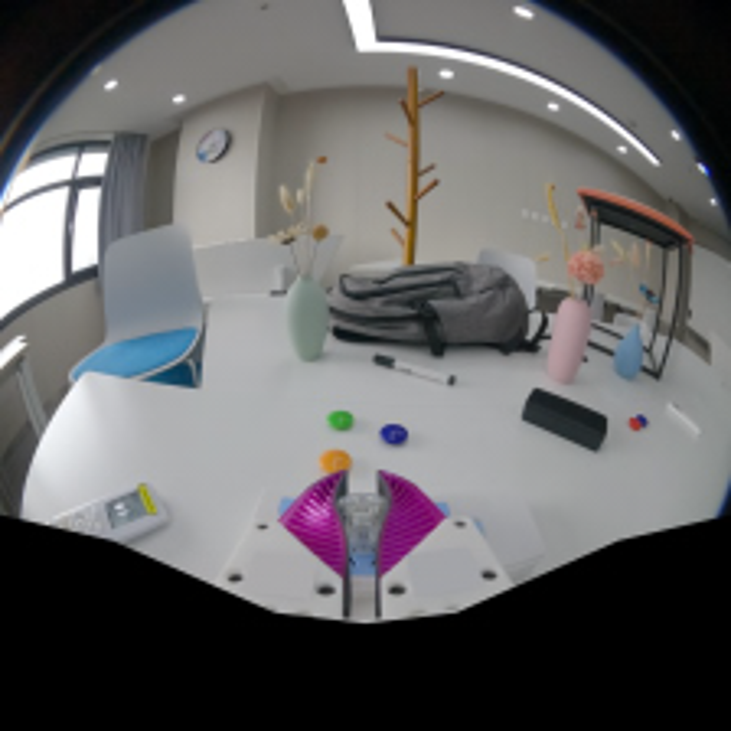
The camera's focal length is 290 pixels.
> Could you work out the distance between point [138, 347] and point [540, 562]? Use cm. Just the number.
101.7
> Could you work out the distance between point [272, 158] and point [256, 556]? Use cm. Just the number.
300.3
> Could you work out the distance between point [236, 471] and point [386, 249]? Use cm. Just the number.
251.6
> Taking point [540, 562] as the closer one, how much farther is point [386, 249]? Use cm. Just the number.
230.9
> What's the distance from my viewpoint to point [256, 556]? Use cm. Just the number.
7.2
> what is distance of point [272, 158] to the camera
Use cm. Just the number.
209.4
